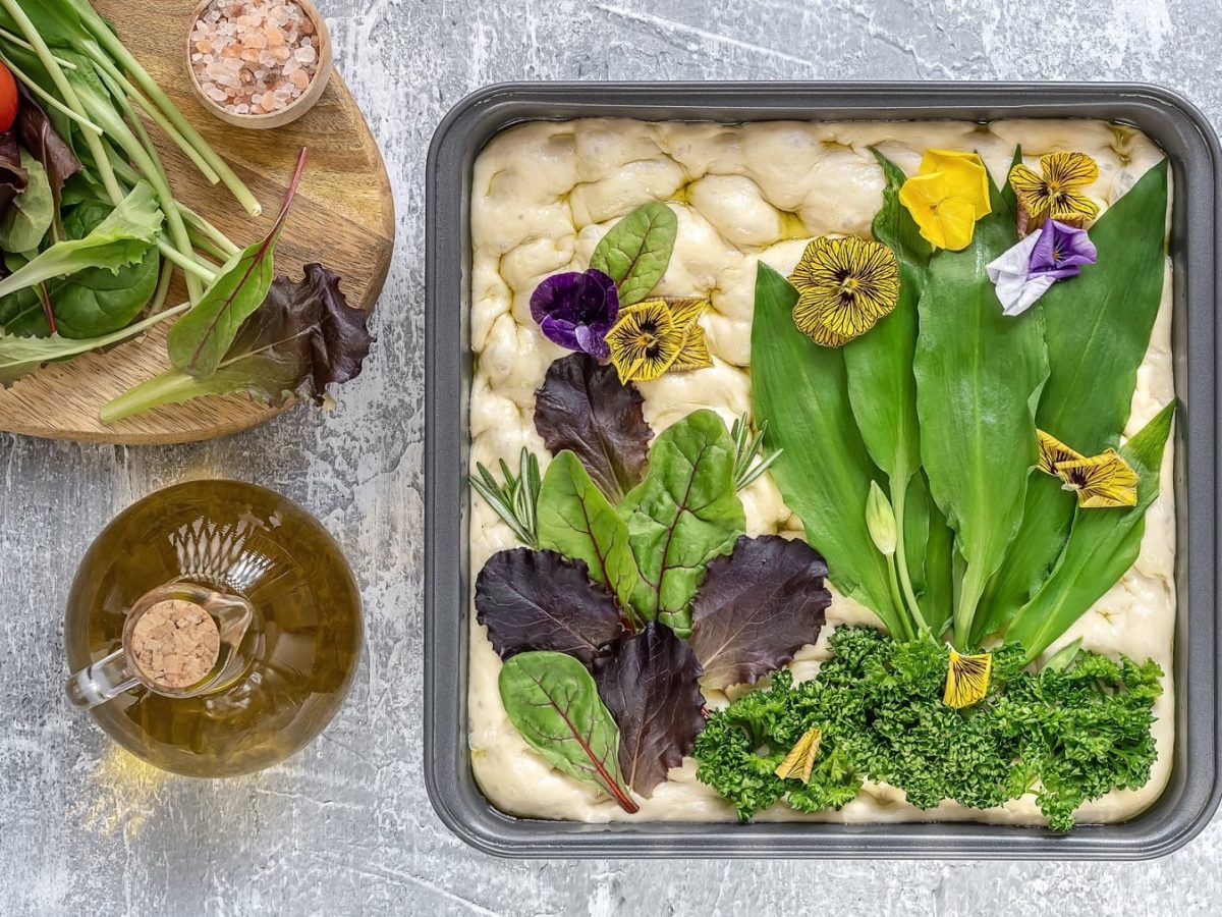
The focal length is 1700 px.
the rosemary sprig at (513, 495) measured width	1.8 centimetres
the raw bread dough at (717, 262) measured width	25.4 centimetres
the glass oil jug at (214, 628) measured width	9.7 centimetres
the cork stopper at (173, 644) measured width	2.7 centimetres
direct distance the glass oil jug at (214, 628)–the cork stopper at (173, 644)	1.2 centimetres
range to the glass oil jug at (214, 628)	50.3 centimetres
